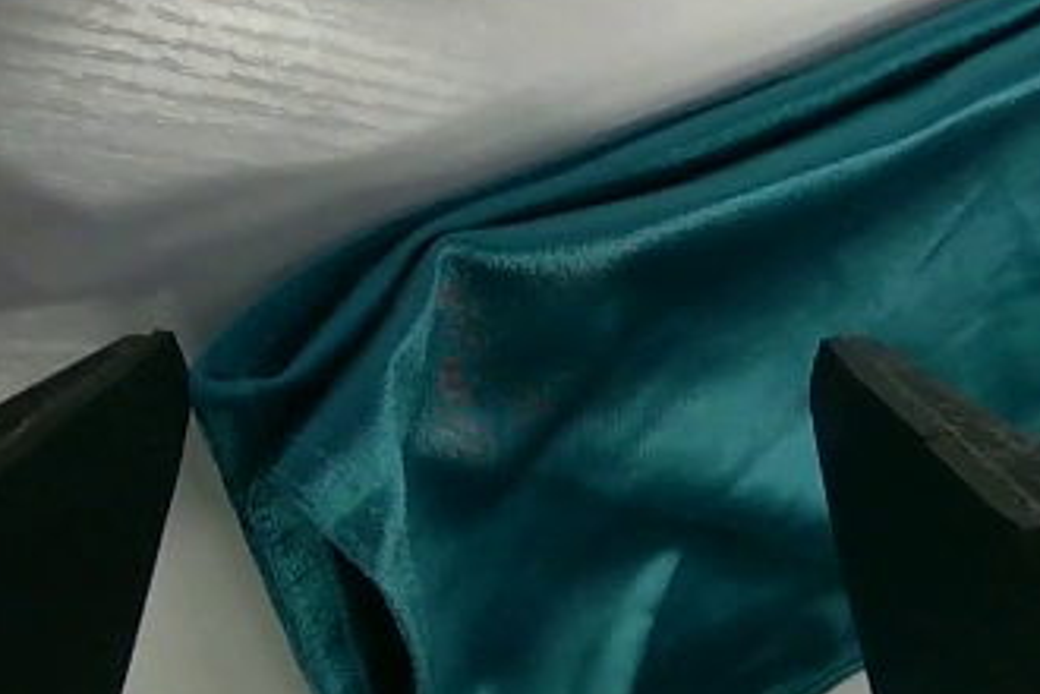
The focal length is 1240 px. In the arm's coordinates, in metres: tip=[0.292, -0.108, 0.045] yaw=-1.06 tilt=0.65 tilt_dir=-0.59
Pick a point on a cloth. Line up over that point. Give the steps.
Cloth: pixel (512, 440)
Where the gripper would land: (363, 220)
Error right in the image ≈ 0.020 m
Error up in the image ≈ -0.052 m
Image right, in the arm's axes = (cos(yaw), sin(yaw)) = (cos(-1.06), sin(-1.06)) = (0.489, -0.872)
Image up, in the arm's axes = (-sin(yaw), cos(yaw)) = (0.872, 0.489)
Move = error right × image right + error up × image up = 0.020 × (0.489, -0.872) + (-0.052) × (0.872, 0.489) = (-0.036, -0.043) m
New position = tip + move = (0.292, -0.108) + (-0.036, -0.043) = (0.256, -0.151) m
Distance to move = √((-0.036)² + (-0.043)²) = 0.056 m
Lined up before the move (within 0.02 m)? 0.056 ≥ 0.02, so no
